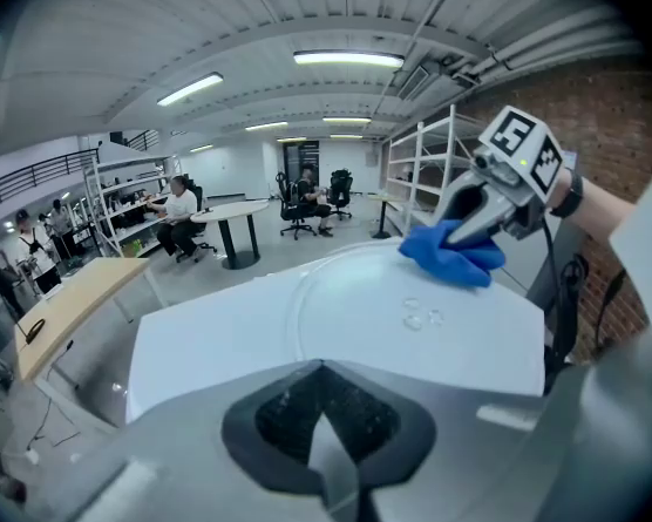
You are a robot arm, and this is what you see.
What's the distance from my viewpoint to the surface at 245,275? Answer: Measured from the camera, the surface at 245,275 is 202.3 centimeters away.
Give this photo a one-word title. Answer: Wiping
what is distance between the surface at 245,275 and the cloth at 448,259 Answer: Between the surface at 245,275 and the cloth at 448,259, the distance is 216.1 centimeters.
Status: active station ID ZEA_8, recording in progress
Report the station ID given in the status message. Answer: ZEA_8
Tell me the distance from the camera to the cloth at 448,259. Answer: The cloth at 448,259 is at a depth of 18.9 centimeters.
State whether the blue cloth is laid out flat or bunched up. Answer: Bunched up
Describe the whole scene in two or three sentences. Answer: A hand-held gripper with black-and-white square markers holds a blue cloth over a white surface, with a few small clear spots nearby. Behind it is a large workshop-like room with tables, office chairs, white shelves and several people. A brick wall runs along the right, and long lights hang from the white ceiling.
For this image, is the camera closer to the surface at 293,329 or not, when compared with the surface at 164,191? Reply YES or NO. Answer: YES
